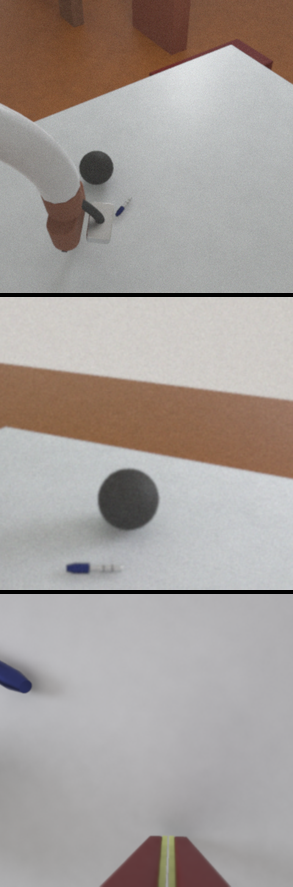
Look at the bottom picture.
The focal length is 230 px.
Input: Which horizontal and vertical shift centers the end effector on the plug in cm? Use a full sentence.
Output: Depth aside, aligning with the plug needs a move of 7 cm left and 7 cm up.
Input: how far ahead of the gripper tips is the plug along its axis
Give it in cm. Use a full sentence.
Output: The plug lies ahead of the gripper tips, along the gripper axis, by 1 cm.
